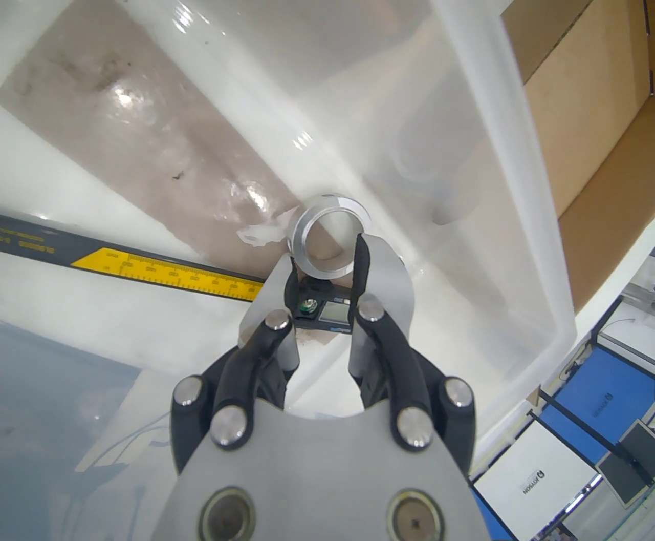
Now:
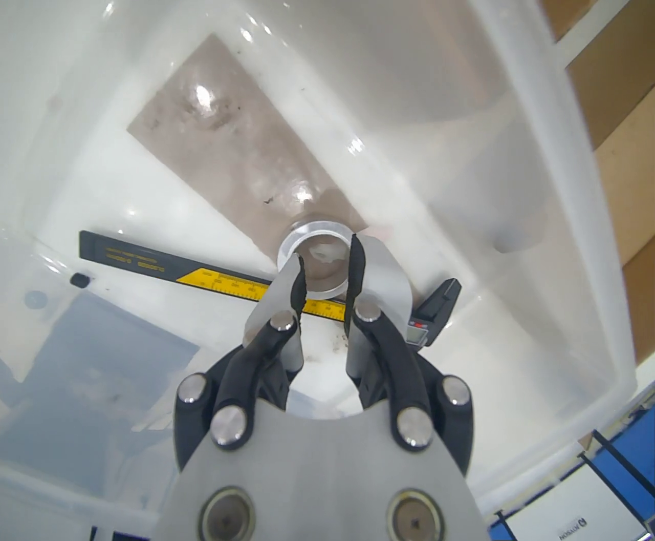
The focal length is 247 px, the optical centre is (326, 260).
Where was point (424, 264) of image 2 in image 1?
hidden
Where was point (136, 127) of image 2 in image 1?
[5, 94]
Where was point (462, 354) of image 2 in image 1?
[411, 330]
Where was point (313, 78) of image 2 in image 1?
[218, 29]
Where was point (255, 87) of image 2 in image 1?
[147, 40]
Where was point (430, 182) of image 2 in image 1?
[360, 152]
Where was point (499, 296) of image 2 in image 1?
[439, 268]
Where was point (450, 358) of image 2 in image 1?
hidden
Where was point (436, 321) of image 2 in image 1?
hidden
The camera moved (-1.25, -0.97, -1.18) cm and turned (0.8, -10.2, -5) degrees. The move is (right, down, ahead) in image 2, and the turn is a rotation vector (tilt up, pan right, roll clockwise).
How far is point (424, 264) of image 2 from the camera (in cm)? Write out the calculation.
Match in image 1: hidden, so can't triangulate
Depth by eye ≈ 17.0 cm
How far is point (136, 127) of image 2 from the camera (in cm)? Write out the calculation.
Match in image 1: (5, 94)
Lens distortion: too large to triangulate
Depth by eye ≈ 10.9 cm
